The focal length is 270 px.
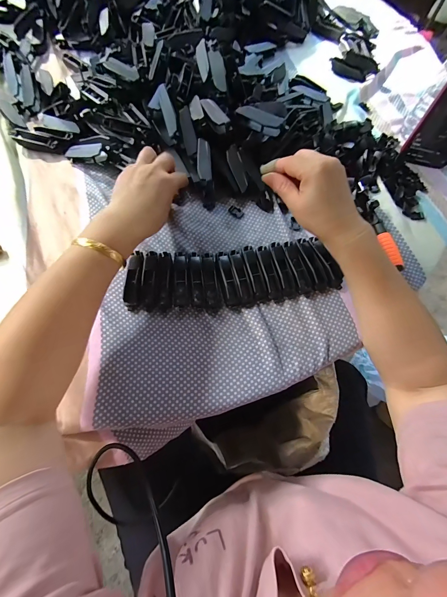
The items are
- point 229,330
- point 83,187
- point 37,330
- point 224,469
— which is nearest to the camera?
point 37,330

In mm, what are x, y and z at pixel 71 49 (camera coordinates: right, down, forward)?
(-290, -476, 512)

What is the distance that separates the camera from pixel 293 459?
1.583ft

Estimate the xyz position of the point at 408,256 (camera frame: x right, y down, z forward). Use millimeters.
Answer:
(254, -57, 366)

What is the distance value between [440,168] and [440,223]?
110mm

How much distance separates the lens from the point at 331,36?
0.55 meters

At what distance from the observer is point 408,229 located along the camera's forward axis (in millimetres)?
380

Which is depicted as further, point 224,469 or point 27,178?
point 224,469

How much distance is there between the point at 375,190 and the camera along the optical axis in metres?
0.40

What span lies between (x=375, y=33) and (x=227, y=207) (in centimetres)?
54.5

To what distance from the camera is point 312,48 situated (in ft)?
1.77

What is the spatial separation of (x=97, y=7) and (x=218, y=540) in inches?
32.85

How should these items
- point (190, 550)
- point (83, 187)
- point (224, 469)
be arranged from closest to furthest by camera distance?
point (190, 550) < point (83, 187) < point (224, 469)

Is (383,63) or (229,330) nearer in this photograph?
(229,330)

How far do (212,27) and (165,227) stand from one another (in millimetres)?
396

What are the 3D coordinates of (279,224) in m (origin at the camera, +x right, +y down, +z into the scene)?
(0.078, -0.104, 0.375)

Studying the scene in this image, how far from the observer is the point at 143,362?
30.5 cm

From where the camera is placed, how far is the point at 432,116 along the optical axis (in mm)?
386

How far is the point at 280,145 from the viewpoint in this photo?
372 mm

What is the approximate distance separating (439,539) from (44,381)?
1.052ft

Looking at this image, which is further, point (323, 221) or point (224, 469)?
point (224, 469)

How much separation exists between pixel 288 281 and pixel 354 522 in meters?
0.25

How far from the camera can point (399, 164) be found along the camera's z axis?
0.41m
